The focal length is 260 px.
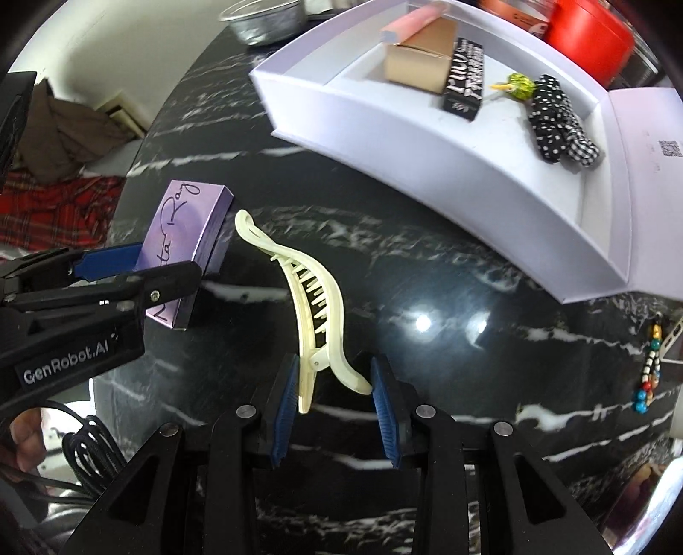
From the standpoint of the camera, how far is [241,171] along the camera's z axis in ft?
0.51

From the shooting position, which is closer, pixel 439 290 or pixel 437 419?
pixel 437 419

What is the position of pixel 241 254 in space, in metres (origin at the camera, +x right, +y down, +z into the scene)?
(-0.055, -0.021, 0.146)

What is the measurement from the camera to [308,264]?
0.13 meters

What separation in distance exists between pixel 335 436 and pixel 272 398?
0.07 m

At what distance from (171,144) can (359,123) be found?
0.17 metres

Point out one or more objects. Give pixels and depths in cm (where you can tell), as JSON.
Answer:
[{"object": "open white box", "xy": [427, 141], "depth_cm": 9.2}, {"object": "bead string", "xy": [649, 371]}, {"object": "black marble table", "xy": [427, 278], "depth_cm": 13.3}, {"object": "cream hair clip", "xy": [316, 299], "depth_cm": 12.3}]

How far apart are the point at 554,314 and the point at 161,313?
0.24m

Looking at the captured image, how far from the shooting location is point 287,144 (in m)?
0.15

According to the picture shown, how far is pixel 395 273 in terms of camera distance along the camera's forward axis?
135mm

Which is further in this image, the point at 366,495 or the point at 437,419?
the point at 366,495

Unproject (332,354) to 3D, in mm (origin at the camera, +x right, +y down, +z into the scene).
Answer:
(-2, 28, 112)

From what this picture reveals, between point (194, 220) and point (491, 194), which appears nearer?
point (491, 194)

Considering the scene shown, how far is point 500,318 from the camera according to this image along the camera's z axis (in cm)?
12.6

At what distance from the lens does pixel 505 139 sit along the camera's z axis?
0.449 ft

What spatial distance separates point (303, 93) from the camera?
0.335 ft

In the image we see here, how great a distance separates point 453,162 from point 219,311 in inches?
5.66

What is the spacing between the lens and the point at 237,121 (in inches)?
6.47
